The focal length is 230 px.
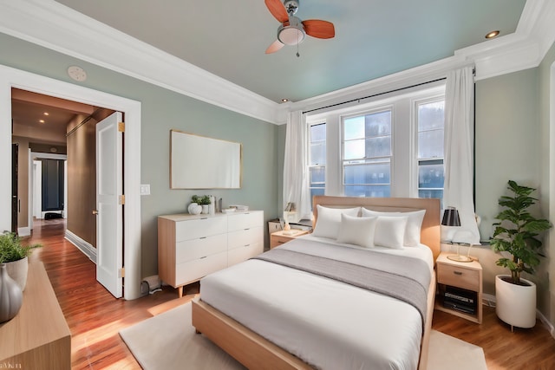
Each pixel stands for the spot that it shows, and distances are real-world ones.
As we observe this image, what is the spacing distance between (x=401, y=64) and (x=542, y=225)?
2192 mm

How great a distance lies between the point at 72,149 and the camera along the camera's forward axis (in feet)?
16.3

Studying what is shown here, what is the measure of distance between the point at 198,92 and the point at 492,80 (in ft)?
11.6

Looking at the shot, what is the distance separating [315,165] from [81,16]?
3.41m

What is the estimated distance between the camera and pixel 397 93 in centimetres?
317

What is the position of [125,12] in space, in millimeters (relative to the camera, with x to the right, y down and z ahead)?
(-1329, -1507, 2025)

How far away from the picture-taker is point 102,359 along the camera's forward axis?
1737mm

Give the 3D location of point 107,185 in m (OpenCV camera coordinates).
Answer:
(-2.08, 0.00, 2.83)

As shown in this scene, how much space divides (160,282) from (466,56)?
4483mm

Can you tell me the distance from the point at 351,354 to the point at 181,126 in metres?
3.02

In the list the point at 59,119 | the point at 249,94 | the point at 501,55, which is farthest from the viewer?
the point at 59,119

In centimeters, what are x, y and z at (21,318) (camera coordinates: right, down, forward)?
(-118, 62, 107)

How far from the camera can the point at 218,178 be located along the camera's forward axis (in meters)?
3.56

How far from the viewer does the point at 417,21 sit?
6.99 ft

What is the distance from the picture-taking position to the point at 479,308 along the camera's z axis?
7.20 feet

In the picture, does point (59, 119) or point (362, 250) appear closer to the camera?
point (362, 250)

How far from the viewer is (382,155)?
11.3 ft

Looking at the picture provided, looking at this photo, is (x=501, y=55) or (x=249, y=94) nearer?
(x=501, y=55)

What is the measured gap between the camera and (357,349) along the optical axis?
1.09m

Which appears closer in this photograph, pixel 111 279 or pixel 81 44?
pixel 81 44

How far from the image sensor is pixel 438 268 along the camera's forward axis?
244cm

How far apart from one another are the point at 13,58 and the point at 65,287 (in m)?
2.54

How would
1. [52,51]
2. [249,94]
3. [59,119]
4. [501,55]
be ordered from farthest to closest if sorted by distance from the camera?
[59,119], [249,94], [501,55], [52,51]
